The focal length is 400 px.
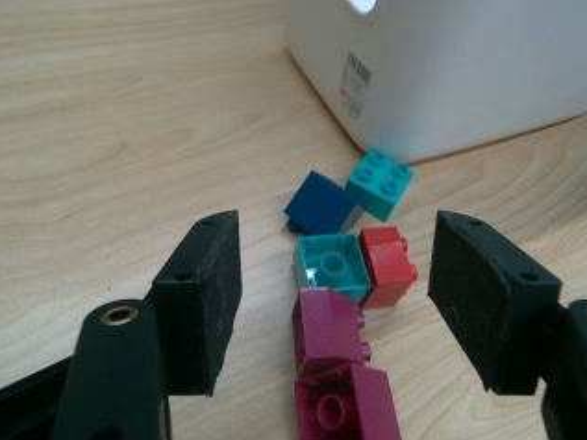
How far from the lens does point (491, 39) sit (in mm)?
192

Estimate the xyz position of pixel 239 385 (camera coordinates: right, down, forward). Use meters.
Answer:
(-0.024, 0.076, 0.183)

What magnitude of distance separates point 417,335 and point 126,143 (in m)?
0.208

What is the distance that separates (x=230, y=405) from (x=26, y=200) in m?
0.159

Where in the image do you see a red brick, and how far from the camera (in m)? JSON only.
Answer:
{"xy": [387, 265], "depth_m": 0.192}

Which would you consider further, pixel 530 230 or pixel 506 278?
pixel 530 230

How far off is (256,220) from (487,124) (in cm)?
16.5

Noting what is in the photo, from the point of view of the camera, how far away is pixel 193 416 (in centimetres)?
17.3

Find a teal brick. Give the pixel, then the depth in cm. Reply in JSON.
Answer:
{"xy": [332, 265], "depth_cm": 20.5}

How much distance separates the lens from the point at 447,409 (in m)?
0.188

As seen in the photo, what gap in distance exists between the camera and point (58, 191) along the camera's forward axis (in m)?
0.230

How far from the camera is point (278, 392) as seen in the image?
0.601 feet

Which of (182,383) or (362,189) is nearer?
(182,383)

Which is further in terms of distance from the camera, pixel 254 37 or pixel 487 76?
pixel 254 37

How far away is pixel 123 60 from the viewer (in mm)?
302

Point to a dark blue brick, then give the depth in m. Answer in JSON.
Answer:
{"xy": [319, 202], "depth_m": 0.218}

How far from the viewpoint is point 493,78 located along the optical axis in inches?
8.70

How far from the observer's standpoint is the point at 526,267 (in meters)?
0.073

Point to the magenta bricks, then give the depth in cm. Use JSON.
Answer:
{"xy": [336, 366], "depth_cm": 17.0}

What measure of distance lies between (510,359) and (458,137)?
0.215 m

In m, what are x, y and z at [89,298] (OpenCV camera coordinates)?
(-0.100, 0.038, 0.197)
